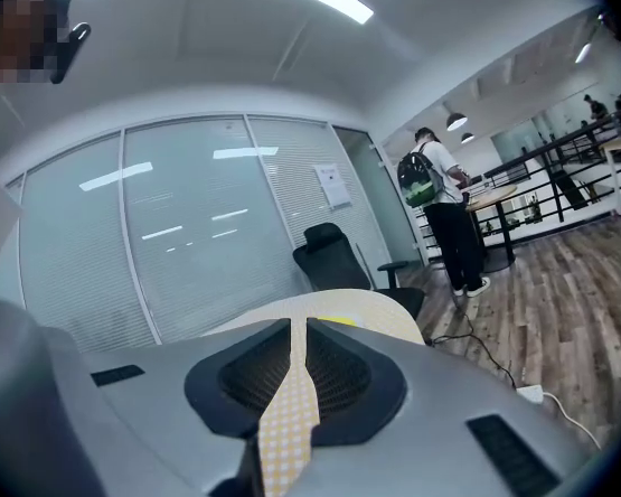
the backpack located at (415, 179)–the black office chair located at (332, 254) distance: 3.1 feet
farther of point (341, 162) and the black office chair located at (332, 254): point (341, 162)
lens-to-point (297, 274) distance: 4.3 feet
